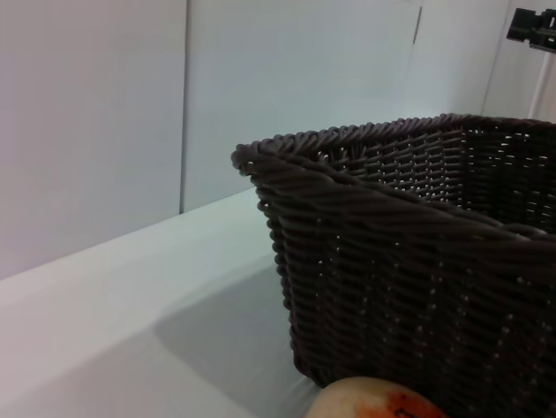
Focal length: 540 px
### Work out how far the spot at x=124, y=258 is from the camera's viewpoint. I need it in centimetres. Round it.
42 centimetres

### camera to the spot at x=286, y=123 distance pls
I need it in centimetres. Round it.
58 centimetres

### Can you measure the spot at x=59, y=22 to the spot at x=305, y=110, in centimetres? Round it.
31 centimetres

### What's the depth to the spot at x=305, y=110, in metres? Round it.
0.59 metres

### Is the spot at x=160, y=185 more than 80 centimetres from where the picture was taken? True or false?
False

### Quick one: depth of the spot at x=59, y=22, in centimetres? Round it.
33 centimetres

